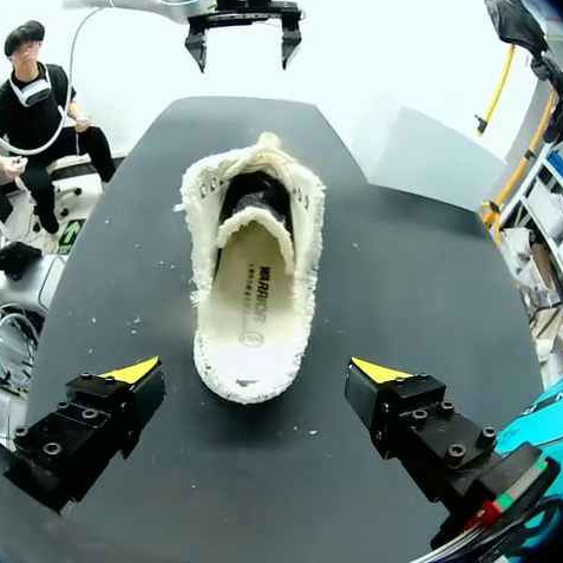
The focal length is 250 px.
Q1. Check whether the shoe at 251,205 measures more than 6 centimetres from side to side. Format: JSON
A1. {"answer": true}

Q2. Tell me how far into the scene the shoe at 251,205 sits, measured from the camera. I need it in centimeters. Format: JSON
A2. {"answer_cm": 16.0}

